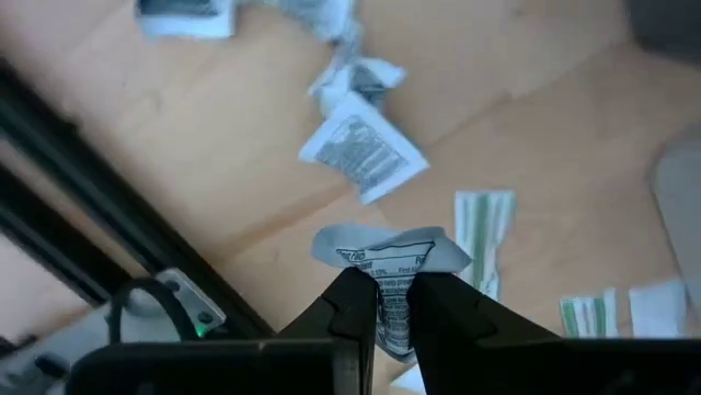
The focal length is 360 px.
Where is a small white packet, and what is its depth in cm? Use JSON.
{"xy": [356, 143], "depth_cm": 18.0}
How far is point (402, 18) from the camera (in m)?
0.163
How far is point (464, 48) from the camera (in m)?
0.168
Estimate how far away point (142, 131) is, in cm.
19.1
